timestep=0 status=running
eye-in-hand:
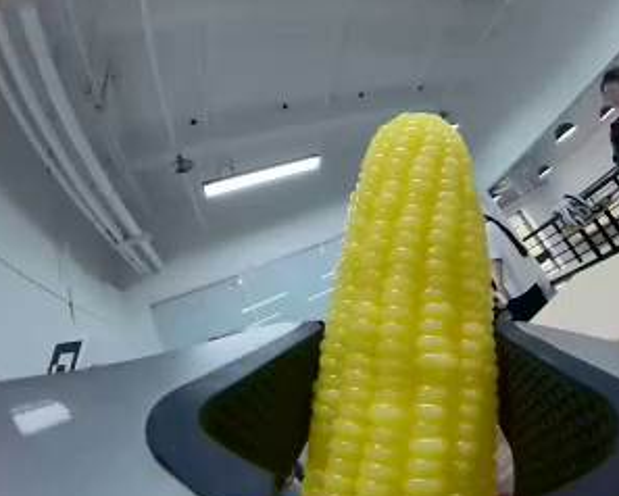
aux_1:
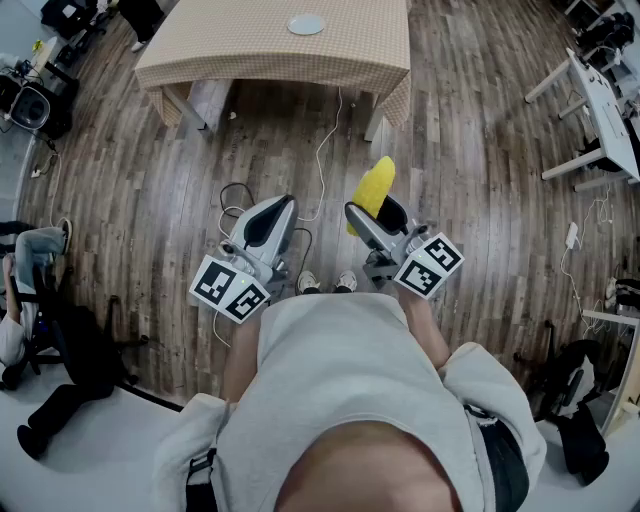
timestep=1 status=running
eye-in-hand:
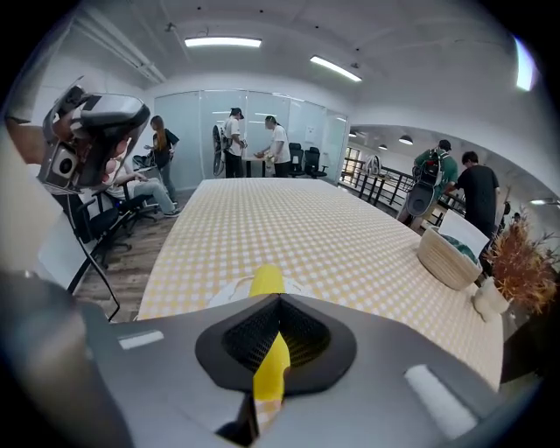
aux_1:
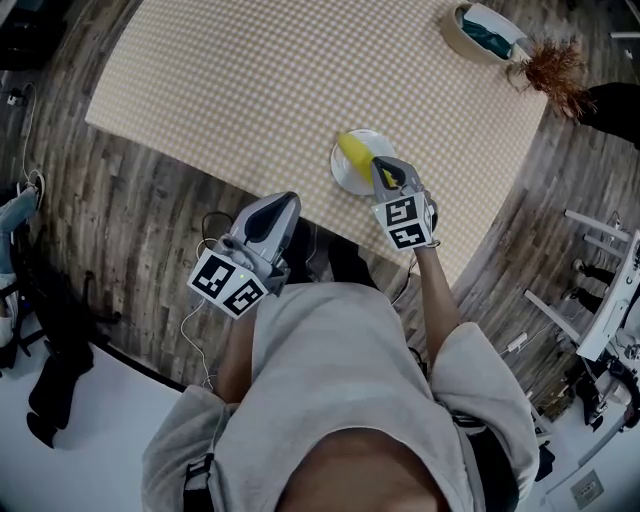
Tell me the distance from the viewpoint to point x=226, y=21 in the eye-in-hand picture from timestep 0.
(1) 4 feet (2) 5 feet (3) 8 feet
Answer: 3
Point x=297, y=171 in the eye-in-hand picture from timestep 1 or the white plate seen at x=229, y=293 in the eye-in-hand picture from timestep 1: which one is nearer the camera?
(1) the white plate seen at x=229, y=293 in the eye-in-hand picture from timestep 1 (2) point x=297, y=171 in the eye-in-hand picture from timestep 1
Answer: 1
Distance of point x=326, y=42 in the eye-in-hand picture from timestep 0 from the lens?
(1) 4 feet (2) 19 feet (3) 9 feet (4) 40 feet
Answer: 3
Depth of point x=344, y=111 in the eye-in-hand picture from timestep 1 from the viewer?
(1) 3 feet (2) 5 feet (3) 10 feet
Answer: 3
